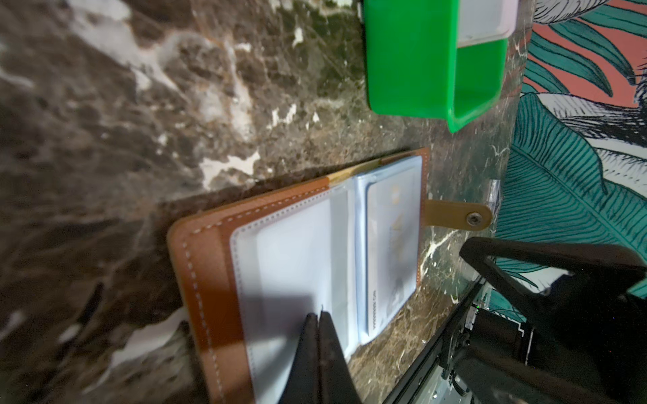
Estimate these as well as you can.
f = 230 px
Q: Going by depth from the camera, is the surface at 550,237 the nearer one relative to the surface at 292,230?
[A] No [B] Yes
A: A
Q: Tell me whether the surface at 422,111 is closer to the camera than the surface at 531,154.
[A] No [B] Yes
A: B
Q: Say the depth of the surface at 538,54.
[A] 2.7 in [B] 20.0 in [C] 5.3 in [D] 10.3 in
A: B
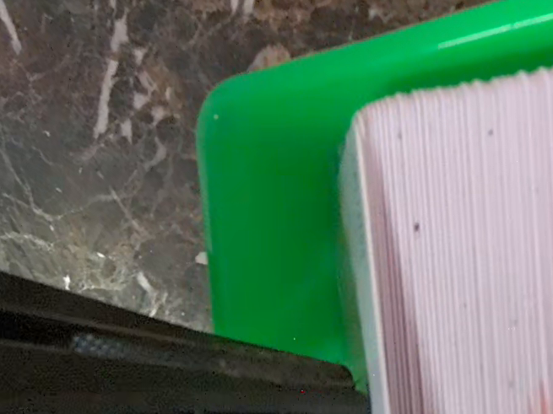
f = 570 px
Q: Going by depth from the camera, is the surface at 300,209 the nearer one relative to the surface at 65,105?
[A] No [B] Yes
A: B
Q: Tell me whether the surface at 320,211 is closer to the camera than the surface at 101,311.
[A] Yes [B] No
A: B
Q: Say the depth of the surface at 152,293.
[A] 17.2 in [B] 8.1 in
A: B
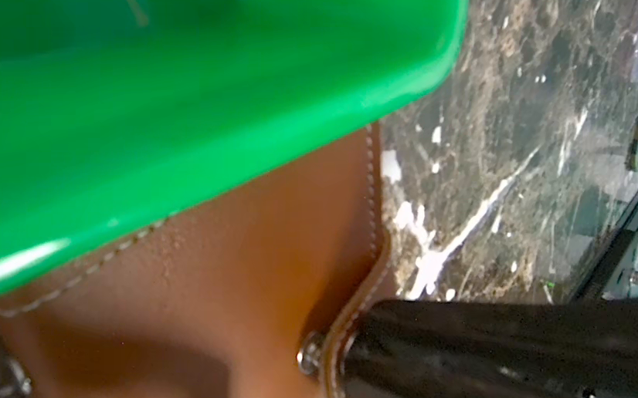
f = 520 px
Q: Going by depth from the camera, is the surface at 386,386 the nearer one relative to the surface at 328,122?
[A] Yes [B] No
A: B
Q: Tell me whether the surface at 281,317 is closer to the camera than the surface at 127,328.
[A] Yes [B] No
A: B
Q: Say the depth of the surface at 607,344.
[A] 5.7 in [B] 3.8 in [C] 8.5 in
A: B
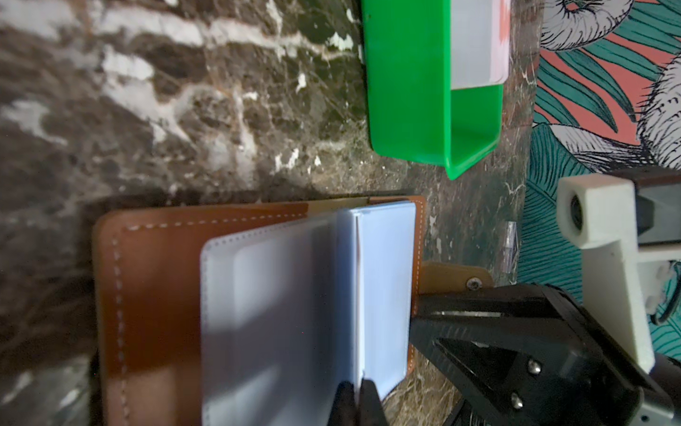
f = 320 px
Q: Going by depth from the camera, is the surface at 609,187 the nearer one relative to the surface at 622,24?
[A] Yes [B] No
A: A
Q: Say the depth of the surface at 110,175.
[A] 1.2 in [B] 2.8 in [C] 0.8 in [D] 1.8 in
A: B
